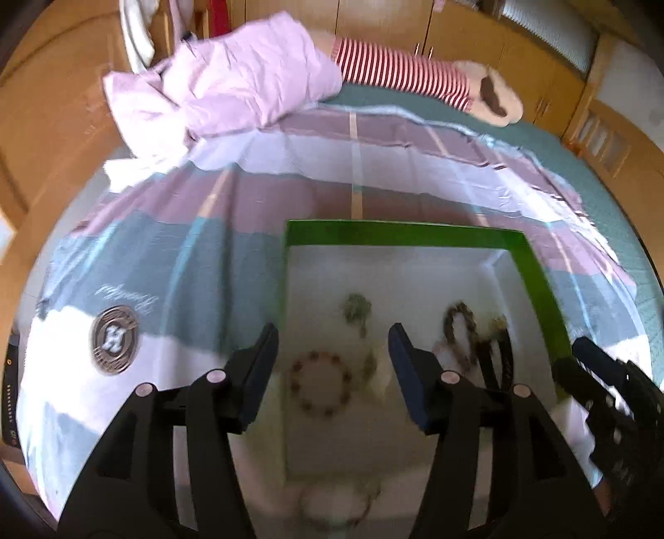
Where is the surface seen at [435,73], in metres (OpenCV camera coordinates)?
(0.370, -0.690, 0.676)

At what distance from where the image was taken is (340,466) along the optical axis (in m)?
0.16

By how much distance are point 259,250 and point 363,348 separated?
0.16 m

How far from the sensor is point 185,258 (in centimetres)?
25.3

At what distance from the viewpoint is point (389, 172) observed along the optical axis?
40.0 centimetres

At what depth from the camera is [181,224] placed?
11.62 inches

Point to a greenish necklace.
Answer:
(355, 308)

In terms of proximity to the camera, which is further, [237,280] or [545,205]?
[545,205]

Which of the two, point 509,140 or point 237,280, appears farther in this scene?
point 509,140

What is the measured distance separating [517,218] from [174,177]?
0.59 metres

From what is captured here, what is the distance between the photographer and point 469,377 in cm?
21.2

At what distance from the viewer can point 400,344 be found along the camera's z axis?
0.10 m

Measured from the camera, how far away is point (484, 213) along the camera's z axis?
0.37 meters

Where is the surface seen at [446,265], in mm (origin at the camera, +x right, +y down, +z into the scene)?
(134, 1, 280)

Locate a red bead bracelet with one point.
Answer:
(319, 383)

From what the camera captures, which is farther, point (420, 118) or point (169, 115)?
point (420, 118)

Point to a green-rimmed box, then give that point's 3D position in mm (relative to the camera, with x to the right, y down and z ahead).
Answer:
(399, 238), at (64, -25, 242)

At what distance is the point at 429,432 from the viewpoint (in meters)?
0.06

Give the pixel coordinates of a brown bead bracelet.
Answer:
(459, 325)

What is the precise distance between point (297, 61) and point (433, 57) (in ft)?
2.46

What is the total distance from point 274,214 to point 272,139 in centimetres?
20.9
